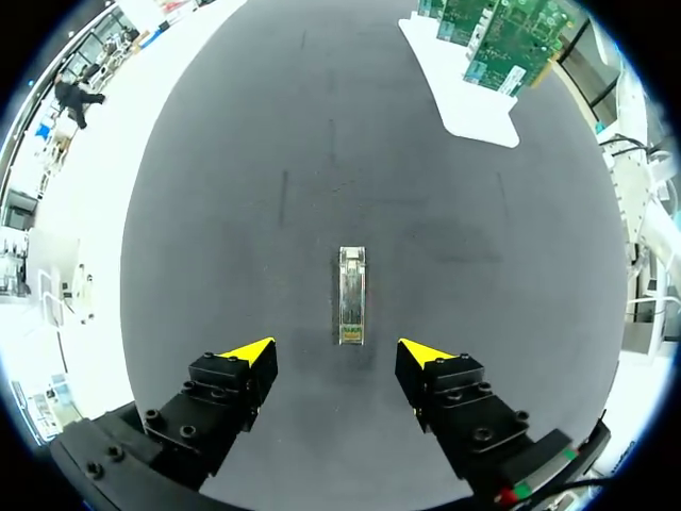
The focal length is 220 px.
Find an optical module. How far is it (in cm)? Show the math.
Position in the image: (351, 295)
Edges: (351, 247), (351, 344)
Apparent span = 344 - 247 = 97 px
Physical span ≈ 5.8 cm
Depth = focal length × physical span / apparent span = 220 × 5.8 / 97 = 13.2 cm
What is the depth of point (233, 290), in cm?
13.6
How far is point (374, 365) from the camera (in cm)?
12.7
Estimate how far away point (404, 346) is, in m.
0.098
